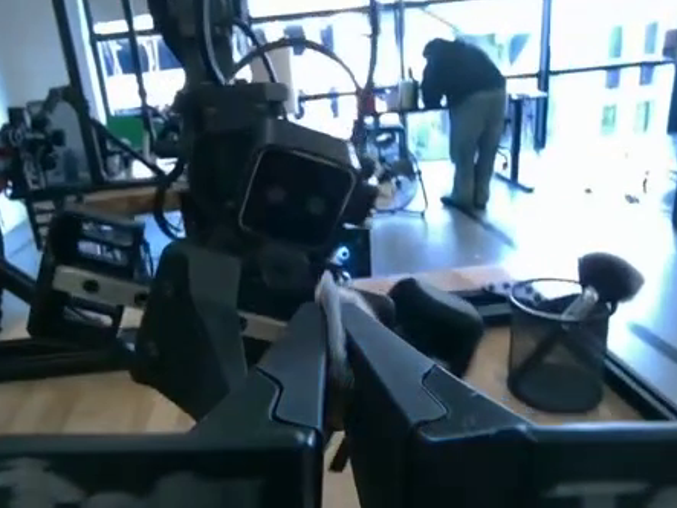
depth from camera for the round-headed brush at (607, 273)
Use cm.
45.9 centimetres
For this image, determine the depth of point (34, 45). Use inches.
124.1 inches
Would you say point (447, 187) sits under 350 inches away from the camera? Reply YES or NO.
YES
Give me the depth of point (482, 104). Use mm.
3582 millimetres
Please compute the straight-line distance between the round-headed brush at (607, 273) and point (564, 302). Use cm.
5.0 centimetres
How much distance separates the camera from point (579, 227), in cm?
336.4 centimetres
